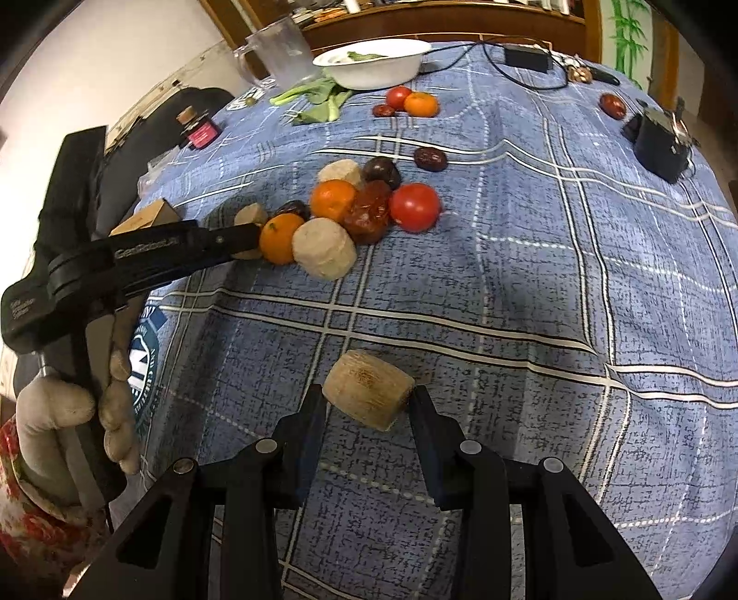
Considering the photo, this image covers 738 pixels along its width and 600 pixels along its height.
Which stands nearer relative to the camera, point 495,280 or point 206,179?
point 495,280

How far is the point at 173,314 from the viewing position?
21.3 cm

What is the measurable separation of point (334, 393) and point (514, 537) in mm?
109

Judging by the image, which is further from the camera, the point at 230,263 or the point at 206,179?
the point at 206,179

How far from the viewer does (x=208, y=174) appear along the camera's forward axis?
301 mm

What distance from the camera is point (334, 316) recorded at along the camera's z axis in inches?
6.38

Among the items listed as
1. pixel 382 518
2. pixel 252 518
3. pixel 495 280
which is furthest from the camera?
pixel 495 280

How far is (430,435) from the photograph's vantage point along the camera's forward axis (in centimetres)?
8.1

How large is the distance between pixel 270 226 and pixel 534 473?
0.186 meters

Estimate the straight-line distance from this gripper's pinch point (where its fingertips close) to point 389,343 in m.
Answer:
0.031

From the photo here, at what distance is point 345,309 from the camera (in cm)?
16.2

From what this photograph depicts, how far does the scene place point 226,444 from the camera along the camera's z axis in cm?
15.0

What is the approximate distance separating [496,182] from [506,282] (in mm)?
79

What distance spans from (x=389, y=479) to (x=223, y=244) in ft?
0.514

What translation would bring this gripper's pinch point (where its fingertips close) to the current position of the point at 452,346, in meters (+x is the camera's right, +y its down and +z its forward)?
(0.042, -0.023, 0.005)

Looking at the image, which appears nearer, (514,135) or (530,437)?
(530,437)

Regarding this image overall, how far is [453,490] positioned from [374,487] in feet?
0.227

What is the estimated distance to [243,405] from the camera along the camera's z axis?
6.20 inches

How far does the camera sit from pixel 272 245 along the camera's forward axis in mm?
171

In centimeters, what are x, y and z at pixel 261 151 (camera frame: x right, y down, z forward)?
(-12.0, -19.6, 27.5)

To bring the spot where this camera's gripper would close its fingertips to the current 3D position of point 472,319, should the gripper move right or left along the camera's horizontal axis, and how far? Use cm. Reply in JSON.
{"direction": "right", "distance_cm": 5.3}

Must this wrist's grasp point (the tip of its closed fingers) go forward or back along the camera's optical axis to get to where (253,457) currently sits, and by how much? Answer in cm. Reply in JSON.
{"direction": "back", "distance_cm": 6.0}

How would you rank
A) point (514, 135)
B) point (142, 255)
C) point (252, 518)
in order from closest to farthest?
point (252, 518), point (142, 255), point (514, 135)

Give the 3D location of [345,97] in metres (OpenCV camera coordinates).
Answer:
(-0.023, -0.279, 0.278)

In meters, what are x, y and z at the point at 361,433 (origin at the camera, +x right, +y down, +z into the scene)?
(-0.001, 0.056, 0.131)

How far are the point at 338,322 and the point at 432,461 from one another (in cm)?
10.1

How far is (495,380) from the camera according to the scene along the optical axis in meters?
0.120
